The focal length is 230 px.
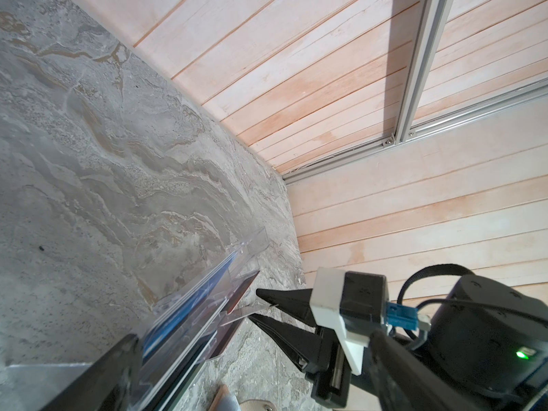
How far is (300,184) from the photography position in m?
0.88

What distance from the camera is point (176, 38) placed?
0.32 meters

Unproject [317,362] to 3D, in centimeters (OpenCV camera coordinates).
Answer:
(3.6, 12.5, 19.7)

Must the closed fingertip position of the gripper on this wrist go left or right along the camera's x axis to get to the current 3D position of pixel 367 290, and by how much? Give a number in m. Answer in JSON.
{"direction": "right", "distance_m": 0.069}

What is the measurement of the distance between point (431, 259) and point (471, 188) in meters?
0.21

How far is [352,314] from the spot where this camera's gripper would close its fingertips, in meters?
0.08

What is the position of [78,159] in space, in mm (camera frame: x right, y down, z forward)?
(-168, -37, 184)

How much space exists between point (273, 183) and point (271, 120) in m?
0.18

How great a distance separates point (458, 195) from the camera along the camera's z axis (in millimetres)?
720

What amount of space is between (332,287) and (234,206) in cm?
28.8

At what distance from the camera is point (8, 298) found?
12.4 cm

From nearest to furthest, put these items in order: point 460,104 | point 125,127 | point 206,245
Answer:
point 125,127
point 206,245
point 460,104

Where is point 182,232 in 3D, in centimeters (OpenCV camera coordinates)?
(-11.6, 3.1, 27.8)

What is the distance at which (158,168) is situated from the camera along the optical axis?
0.27m

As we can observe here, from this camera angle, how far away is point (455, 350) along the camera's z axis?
0.19 metres

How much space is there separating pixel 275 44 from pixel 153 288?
0.38 meters

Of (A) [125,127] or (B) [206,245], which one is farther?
(B) [206,245]

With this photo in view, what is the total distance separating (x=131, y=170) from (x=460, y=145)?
0.86 metres

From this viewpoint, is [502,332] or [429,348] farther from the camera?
[429,348]

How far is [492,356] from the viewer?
0.17 m

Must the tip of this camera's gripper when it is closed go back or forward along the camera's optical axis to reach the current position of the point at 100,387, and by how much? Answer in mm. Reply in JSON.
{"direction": "back", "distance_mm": 28}

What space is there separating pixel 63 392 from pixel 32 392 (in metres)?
0.12

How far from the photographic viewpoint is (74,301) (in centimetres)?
15.5

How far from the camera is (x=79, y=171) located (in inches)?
7.16

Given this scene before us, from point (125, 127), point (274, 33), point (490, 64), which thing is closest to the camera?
point (125, 127)

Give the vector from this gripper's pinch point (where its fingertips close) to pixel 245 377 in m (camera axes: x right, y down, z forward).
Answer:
(-0.033, 0.178, 0.231)

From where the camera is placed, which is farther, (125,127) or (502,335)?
(125,127)
